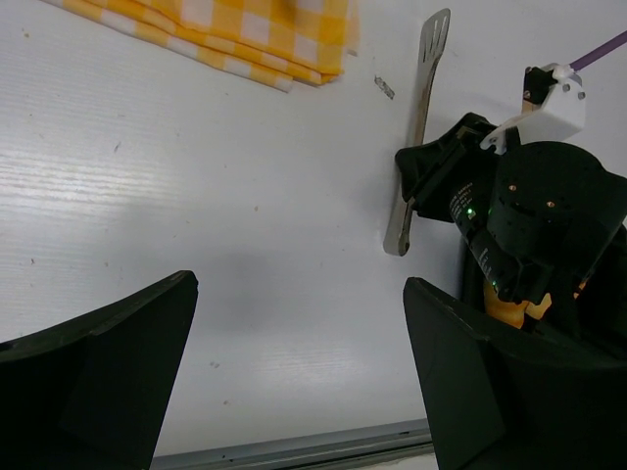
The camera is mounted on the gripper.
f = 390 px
[request] As seen in the photo, which lies farther from the camera: the surface at column 17, row 196 or the surface at column 374, row 118?
[reply] surface at column 374, row 118
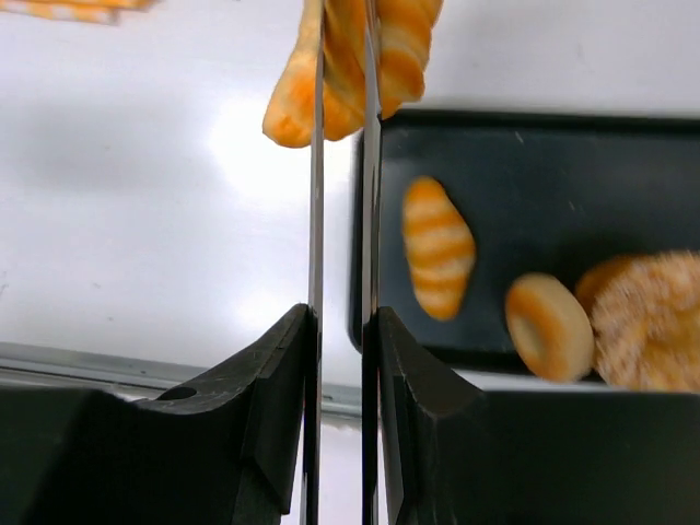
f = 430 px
[request] As seen in the photo, which lies farther from the camera: the surface at column 243, row 508 or the surface at column 25, row 150?
[reply] surface at column 25, row 150
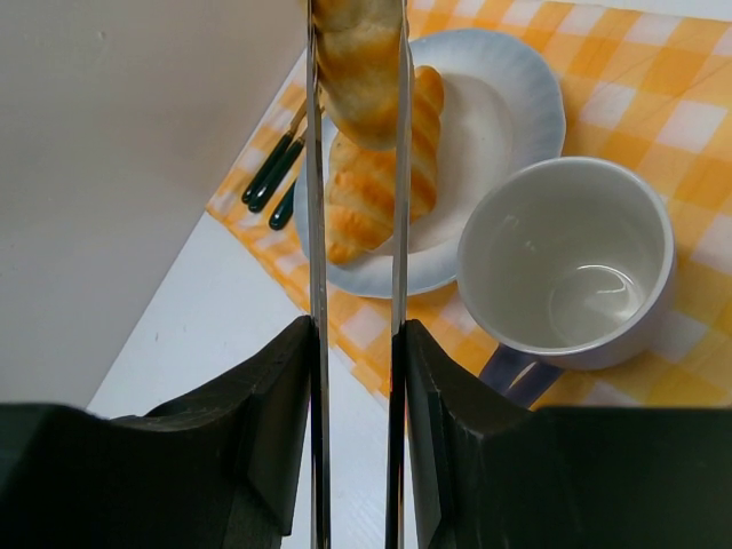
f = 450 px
[request] As seen in the photo, which lies farther from the camera: the surface at column 539, row 143 or the surface at column 101, row 98?
[reply] surface at column 101, row 98
